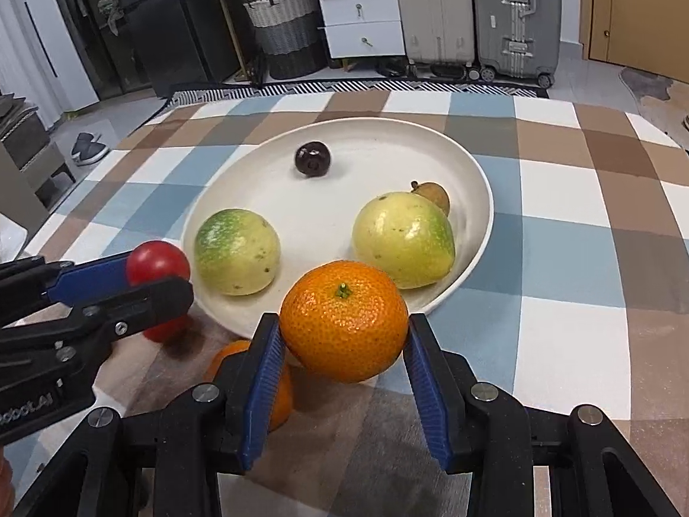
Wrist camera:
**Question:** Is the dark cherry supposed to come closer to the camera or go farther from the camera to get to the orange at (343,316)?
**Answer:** closer

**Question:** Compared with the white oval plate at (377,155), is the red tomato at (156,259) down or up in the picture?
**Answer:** down

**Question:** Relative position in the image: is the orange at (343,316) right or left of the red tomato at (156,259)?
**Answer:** right

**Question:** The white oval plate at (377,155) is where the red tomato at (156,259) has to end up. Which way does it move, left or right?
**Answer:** right

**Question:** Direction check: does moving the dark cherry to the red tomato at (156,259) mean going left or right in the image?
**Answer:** left

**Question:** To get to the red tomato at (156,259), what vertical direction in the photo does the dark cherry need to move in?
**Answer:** down

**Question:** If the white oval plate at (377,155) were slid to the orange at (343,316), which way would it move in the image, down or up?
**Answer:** down

